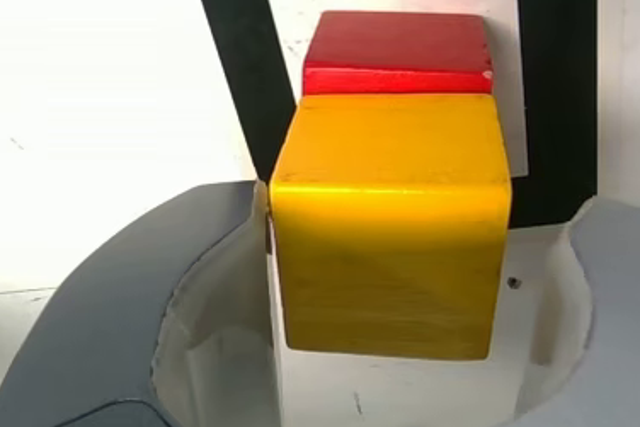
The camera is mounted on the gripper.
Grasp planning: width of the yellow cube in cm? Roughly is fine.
4cm
